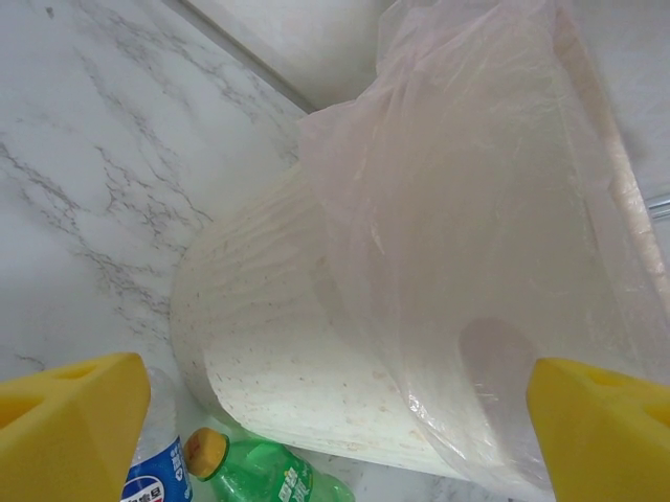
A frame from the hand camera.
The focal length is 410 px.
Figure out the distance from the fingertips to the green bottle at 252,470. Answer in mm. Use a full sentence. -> From the fingertips, the distance to the green bottle at 252,470 comes to 246 millimetres.
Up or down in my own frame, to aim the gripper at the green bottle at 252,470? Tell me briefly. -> You'd move down.
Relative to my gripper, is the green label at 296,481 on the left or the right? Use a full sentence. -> Measured against the claw, the green label at 296,481 lies left.
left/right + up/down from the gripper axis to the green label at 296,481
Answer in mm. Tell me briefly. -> You'd move 30 millimetres to the left and 228 millimetres down.
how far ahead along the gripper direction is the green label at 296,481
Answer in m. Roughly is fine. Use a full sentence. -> The axial distance from the jaws to the green label at 296,481 is 0.11 metres.
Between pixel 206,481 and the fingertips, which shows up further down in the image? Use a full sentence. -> In the image, pixel 206,481 appears further down.
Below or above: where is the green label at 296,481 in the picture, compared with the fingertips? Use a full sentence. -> The green label at 296,481 appears below the fingertips in the picture.
